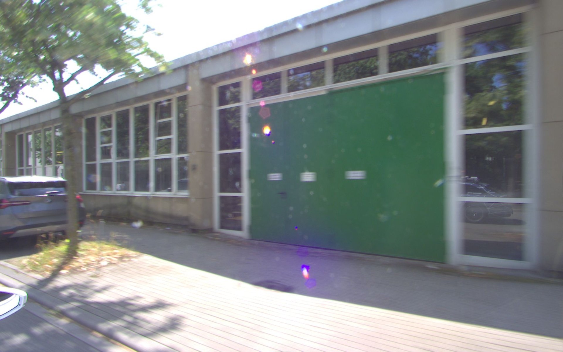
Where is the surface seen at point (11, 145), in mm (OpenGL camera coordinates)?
(-15065, 1944, -16070)

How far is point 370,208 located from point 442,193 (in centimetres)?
134

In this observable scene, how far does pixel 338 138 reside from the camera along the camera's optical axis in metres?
6.33

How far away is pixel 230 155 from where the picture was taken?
351 inches

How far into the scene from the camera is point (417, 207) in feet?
18.1

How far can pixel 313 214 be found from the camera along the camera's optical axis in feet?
21.9

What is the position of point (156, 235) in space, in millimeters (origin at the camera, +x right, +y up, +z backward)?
(-3463, -1432, -7971)

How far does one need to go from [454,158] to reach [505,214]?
4.68 feet

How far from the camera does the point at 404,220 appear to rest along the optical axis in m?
5.64

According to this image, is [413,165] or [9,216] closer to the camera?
[413,165]

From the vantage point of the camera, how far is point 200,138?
7.88 meters

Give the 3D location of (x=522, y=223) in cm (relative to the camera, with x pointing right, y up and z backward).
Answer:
(395, -67, -473)

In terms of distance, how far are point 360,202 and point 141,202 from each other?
7.55 metres

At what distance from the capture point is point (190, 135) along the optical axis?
318 inches

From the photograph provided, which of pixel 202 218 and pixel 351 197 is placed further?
pixel 202 218

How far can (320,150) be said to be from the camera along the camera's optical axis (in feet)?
21.6

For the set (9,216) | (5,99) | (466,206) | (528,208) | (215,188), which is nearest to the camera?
(528,208)

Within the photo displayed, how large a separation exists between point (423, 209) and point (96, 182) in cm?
1292

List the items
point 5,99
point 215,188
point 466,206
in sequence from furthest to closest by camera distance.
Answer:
point 5,99 → point 215,188 → point 466,206

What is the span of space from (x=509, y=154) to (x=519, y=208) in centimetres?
100

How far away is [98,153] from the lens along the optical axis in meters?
11.6

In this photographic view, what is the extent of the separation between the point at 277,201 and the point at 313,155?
4.70ft

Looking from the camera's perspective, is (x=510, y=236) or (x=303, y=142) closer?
(x=510, y=236)
